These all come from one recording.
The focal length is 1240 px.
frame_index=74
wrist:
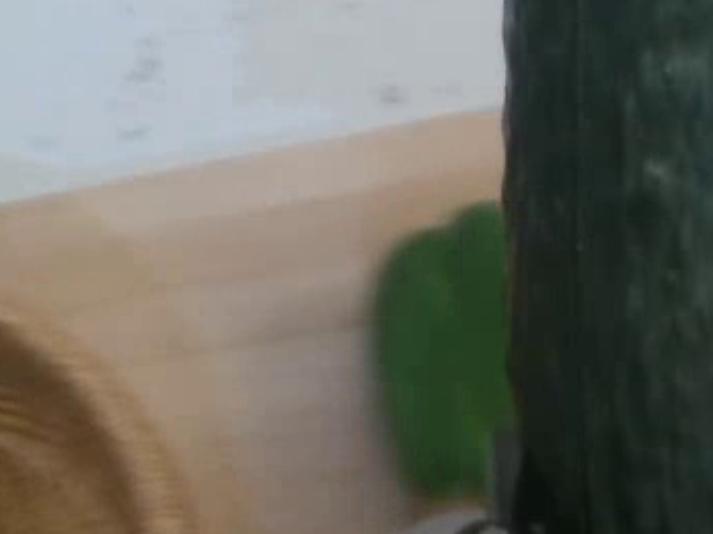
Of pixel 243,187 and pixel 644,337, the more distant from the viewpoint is pixel 243,187.
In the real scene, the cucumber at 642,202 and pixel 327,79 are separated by 31.2 centimetres, point to point.
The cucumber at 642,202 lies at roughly 13.9 centimetres from the camera.
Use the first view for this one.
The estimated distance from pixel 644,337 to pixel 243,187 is 30.8 centimetres.
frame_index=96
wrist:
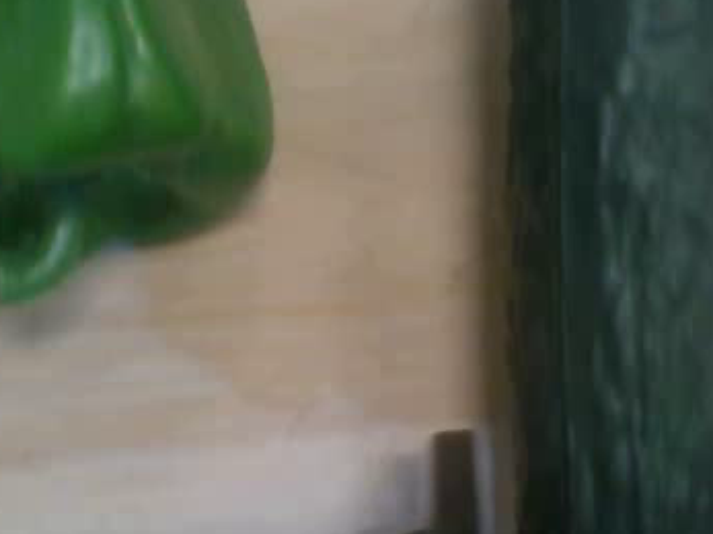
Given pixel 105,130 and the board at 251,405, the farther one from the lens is the board at 251,405.
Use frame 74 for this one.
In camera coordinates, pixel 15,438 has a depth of 41.5 centimetres.
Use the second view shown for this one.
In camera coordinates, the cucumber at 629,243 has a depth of 16.7 centimetres.
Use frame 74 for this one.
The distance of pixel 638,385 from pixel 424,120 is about 29.2 centimetres.
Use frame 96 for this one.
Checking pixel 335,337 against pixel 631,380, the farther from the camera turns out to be pixel 335,337.
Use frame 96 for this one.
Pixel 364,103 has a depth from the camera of 22.6 centimetres.
